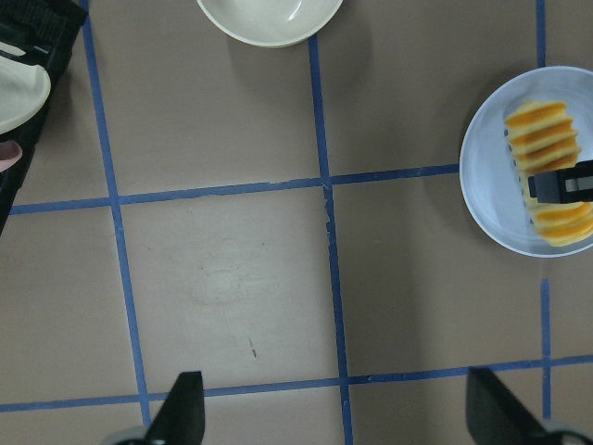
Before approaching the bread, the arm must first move 9.0 inches to the right and 4.7 inches up.
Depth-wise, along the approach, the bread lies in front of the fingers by 11.3 inches.
